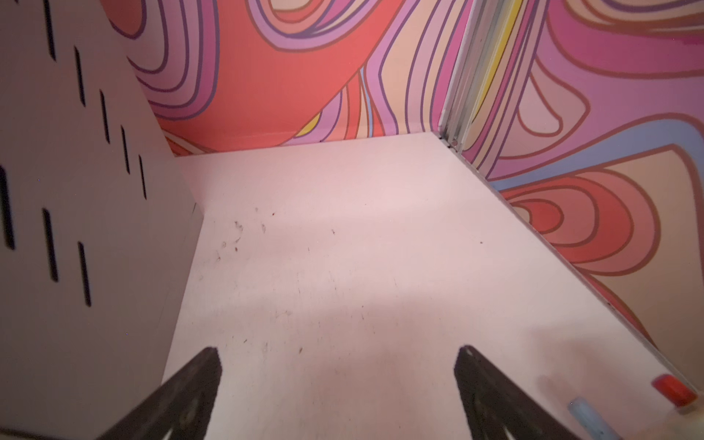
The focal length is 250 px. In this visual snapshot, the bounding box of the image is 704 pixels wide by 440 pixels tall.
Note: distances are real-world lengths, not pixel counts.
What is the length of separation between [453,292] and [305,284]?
12.7 centimetres

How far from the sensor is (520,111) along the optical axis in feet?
1.072

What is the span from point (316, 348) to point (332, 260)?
7.5 cm

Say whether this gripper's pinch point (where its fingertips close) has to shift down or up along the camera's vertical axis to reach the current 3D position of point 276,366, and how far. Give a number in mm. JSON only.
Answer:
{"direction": "down", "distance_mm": 45}

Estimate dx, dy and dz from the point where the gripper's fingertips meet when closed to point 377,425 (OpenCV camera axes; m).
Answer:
(0.025, 0.066, 0.054)

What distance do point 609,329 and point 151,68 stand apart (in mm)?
541

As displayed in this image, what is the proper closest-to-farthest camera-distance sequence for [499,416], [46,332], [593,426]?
[499,416] → [46,332] → [593,426]

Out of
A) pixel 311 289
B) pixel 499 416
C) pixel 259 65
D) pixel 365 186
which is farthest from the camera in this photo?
pixel 259 65

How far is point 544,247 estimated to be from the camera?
24.4cm

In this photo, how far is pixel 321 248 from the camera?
0.242m

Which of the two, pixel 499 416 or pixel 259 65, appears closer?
pixel 499 416

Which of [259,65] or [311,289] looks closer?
[311,289]

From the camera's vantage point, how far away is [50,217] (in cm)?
10.6

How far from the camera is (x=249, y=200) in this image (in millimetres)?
293

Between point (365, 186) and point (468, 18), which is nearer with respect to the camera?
point (365, 186)

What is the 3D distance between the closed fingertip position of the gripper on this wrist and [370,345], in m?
0.096

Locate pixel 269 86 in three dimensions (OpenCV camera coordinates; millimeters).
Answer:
(-100, -182, 362)

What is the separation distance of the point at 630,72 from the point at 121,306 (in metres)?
0.422

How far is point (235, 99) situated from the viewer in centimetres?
36.3

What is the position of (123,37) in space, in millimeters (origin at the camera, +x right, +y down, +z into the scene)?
(-261, -208, 301)

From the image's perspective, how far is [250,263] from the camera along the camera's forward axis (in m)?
0.230

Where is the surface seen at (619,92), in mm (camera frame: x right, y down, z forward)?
(259, -109, 226)

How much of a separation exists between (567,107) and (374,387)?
1.094 ft

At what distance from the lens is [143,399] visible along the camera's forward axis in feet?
0.474

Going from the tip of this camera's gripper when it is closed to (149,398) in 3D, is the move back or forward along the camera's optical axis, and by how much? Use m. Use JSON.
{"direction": "back", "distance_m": 0.025}

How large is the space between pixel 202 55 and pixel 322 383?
38.4 cm

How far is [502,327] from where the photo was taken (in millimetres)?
189
